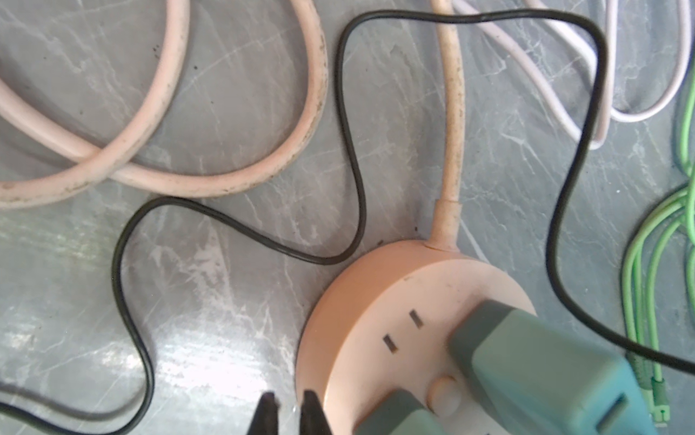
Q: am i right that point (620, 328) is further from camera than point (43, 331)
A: yes
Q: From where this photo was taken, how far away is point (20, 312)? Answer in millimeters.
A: 105
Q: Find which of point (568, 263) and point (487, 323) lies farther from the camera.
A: point (568, 263)
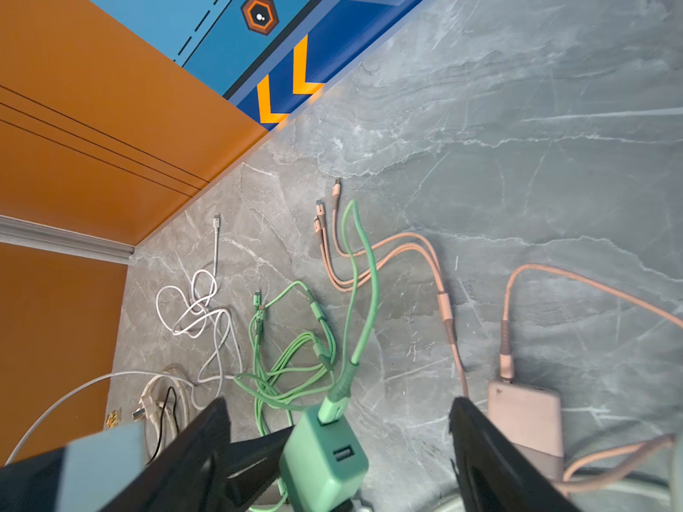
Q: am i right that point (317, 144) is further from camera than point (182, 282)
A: no
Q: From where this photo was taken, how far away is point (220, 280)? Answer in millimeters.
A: 485
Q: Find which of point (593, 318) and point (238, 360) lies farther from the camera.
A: point (238, 360)
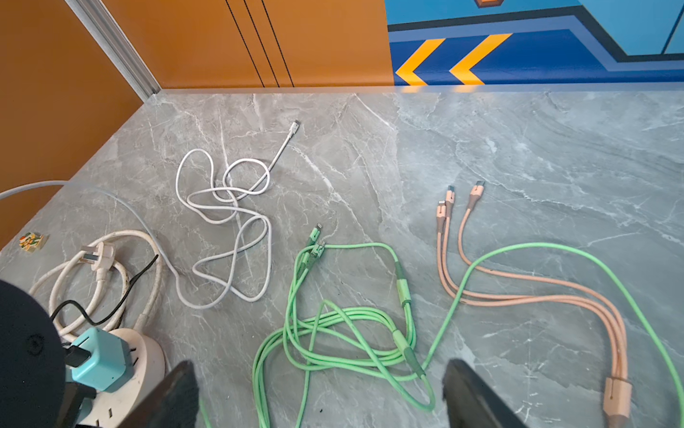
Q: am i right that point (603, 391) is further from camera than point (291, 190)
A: no
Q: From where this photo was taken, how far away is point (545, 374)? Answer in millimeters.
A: 265
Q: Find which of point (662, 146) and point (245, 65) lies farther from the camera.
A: point (245, 65)
